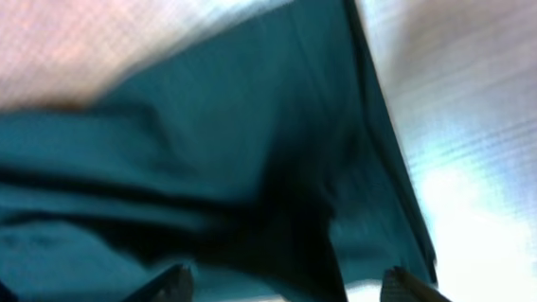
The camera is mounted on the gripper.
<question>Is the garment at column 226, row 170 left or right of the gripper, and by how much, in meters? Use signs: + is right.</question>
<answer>-0.033</answer>
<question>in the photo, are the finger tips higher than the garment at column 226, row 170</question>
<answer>no</answer>
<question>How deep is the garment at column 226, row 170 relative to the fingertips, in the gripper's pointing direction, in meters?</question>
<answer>0.081</answer>
